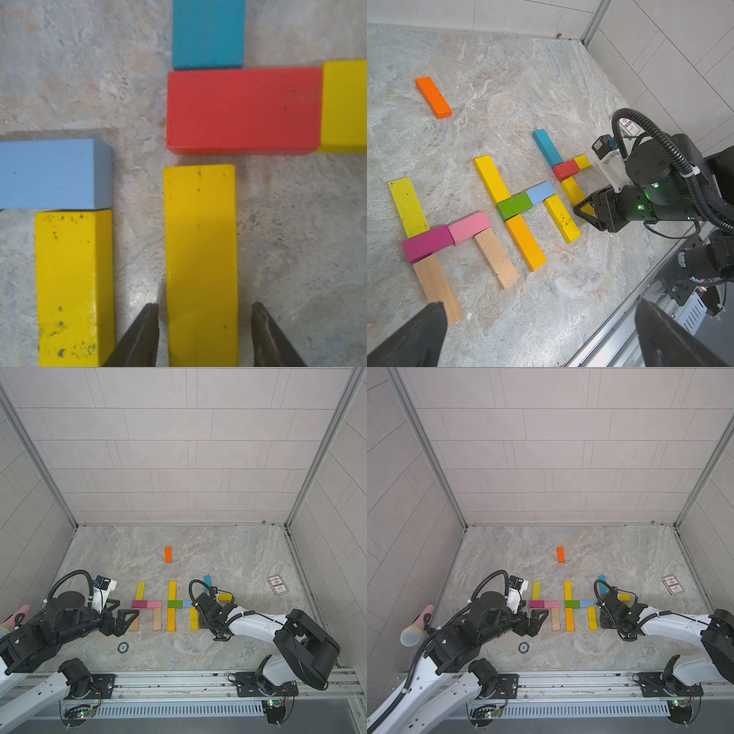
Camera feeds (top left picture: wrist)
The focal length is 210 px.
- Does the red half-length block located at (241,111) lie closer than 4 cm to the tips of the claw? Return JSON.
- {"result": false}
